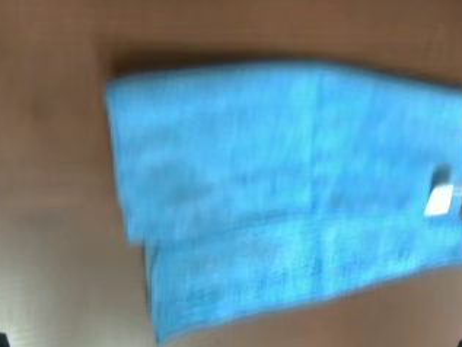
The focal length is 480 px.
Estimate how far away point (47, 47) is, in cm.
30.1
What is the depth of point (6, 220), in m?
0.308
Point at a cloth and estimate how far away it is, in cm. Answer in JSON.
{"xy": [283, 156], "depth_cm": 34.5}
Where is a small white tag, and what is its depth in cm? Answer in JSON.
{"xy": [442, 193], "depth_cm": 39.1}
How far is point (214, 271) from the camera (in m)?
0.350
